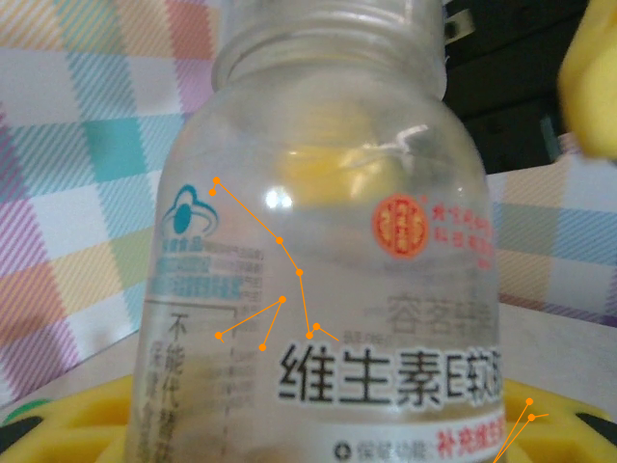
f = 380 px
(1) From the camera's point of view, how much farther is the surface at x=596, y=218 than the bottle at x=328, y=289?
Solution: Depth difference is 55.1 centimeters.
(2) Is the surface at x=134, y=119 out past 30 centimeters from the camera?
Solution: yes
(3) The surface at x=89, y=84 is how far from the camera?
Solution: It's roughly 53.0 centimeters from the lens.
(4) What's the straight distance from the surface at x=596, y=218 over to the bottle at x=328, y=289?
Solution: It's about 72.2 centimeters.
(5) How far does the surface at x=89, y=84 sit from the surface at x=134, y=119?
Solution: Straight line: 7.9 centimeters.
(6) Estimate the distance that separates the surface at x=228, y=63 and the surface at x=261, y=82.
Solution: They're about 1.0 centimeters apart.
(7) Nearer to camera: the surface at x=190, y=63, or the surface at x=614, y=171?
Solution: That would be the surface at x=614, y=171.
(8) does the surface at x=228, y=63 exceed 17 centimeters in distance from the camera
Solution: no
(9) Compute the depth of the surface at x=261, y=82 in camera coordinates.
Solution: That's 6.1 centimeters.
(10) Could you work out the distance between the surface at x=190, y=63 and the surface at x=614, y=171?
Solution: The distance is about 71.3 centimeters.
